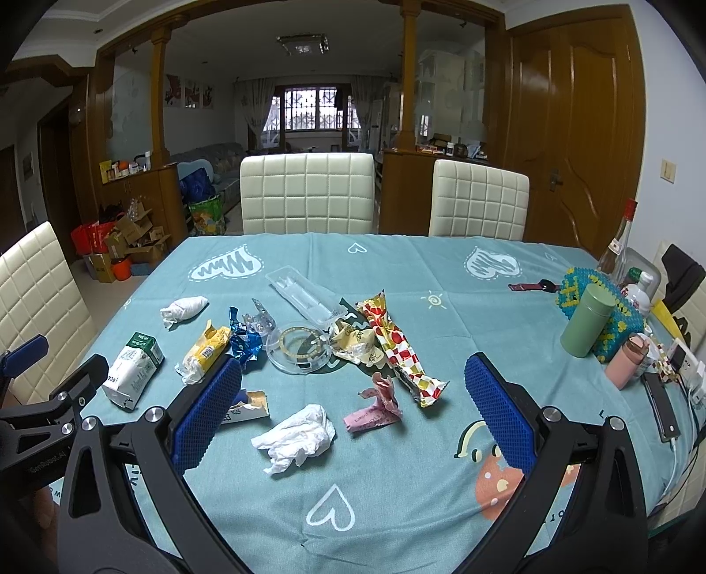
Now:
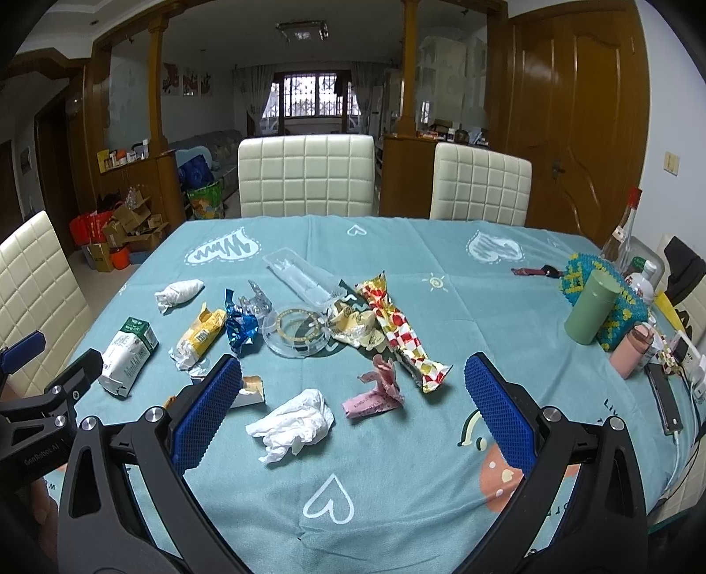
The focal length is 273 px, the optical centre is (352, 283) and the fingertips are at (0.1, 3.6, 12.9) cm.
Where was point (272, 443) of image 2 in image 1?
[276, 455]
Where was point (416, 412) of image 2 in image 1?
[414, 426]
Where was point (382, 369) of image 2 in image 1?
[381, 386]
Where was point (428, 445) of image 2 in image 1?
[426, 457]
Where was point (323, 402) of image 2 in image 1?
[325, 417]
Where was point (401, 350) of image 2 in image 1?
[399, 367]
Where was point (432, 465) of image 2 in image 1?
[430, 475]
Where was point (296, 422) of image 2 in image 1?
[299, 435]
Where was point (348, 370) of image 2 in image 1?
[349, 387]
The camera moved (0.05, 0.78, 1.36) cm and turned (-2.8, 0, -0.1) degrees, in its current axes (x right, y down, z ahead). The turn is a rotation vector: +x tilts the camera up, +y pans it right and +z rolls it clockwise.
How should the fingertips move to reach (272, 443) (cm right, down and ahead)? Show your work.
In image 1: (276, 455)
Lens distortion: too large to triangulate
Estimated depth: about 20.4 cm
Right of the camera: about -7.1 cm
Down from the camera: about 14.1 cm
From the fingertips = (right, down, depth) - fingertips = (-7.1, 14.1, 20.4) - (0.1, 3.6, 12.9) = (-7.2, 10.5, 7.5) cm
Between the fingers? no
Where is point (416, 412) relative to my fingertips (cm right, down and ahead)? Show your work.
In image 1: (414, 426)
Lens distortion: too large to triangulate
Estimated depth: about 25.7 cm
Right of the camera: about 6.7 cm
Down from the camera: about 13.5 cm
From the fingertips = (right, down, depth) - fingertips = (6.7, 13.5, 25.7) - (0.1, 3.6, 12.9) = (6.6, 9.9, 12.8) cm
Between the fingers? no
